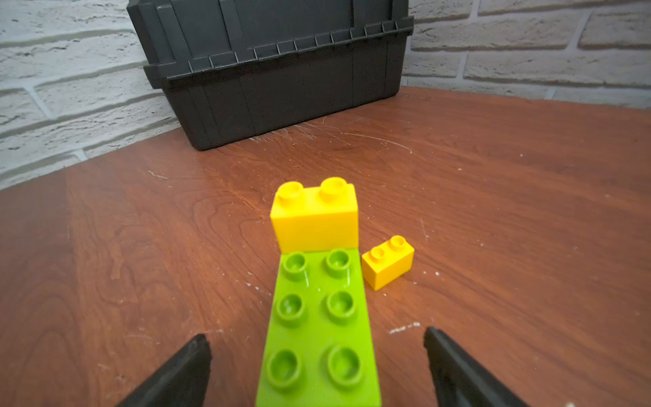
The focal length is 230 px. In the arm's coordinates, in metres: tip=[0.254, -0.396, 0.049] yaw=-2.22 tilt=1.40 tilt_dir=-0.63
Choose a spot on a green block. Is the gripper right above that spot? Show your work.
Green block: pixel (319, 369)
Going straight down, the gripper lands at: (320, 339)
Offset right in the image ~ 0.001 m
Offset up in the image ~ -0.017 m
Image right, in the arm's axes = (cos(yaw), sin(yaw)) = (cos(-2.22), sin(-2.22)) = (-0.605, -0.797)
Image up, in the arm's axes = (-sin(yaw), cos(yaw)) = (0.797, -0.605)
Move = offset right * image right + offset up * image up = 0.001 * (-0.605, -0.797) + (-0.017) * (0.797, -0.605) = (-0.014, 0.009) m
New position = tip + move = (0.254, -0.396) + (-0.014, 0.009) = (0.240, -0.387) m
Distance to move = sqrt((-0.014)**2 + 0.009**2) = 0.017 m
Lined up (within 0.02 m)? 0.017 < 0.02, so yes
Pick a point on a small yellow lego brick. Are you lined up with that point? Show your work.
Small yellow lego brick: pixel (387, 260)
Going straight down, the gripper lands at: (320, 339)
Offset right in the image ~ 0.040 m
Offset up in the image ~ 0.049 m
Image right, in the arm's axes = (cos(yaw), sin(yaw)) = (cos(-2.22), sin(-2.22)) = (-0.605, -0.797)
Image up, in the arm's axes = (-sin(yaw), cos(yaw)) = (0.797, -0.605)
Move = offset right * image right + offset up * image up = 0.040 * (-0.605, -0.797) + 0.049 * (0.797, -0.605) = (0.015, -0.062) m
New position = tip + move = (0.254, -0.396) + (0.015, -0.062) = (0.269, -0.458) m
Distance to move = sqrt(0.015**2 + (-0.062)**2) = 0.064 m
Lined up (within 0.02 m)? 0.064 >= 0.02, so no
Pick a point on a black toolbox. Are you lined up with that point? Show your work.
Black toolbox: pixel (254, 66)
Going straight down, the gripper lands at: (320, 339)
Offset right in the image ~ -0.086 m
Offset up in the image ~ 0.324 m
Image right, in the arm's axes = (cos(yaw), sin(yaw)) = (cos(-2.22), sin(-2.22)) = (-0.605, -0.797)
Image up, in the arm's axes = (-sin(yaw), cos(yaw)) = (0.797, -0.605)
Move = offset right * image right + offset up * image up = -0.086 * (-0.605, -0.797) + 0.324 * (0.797, -0.605) = (0.310, -0.127) m
New position = tip + move = (0.254, -0.396) + (0.310, -0.127) = (0.564, -0.523) m
Distance to move = sqrt(0.310**2 + (-0.127)**2) = 0.335 m
Lined up (within 0.02 m)? 0.335 >= 0.02, so no
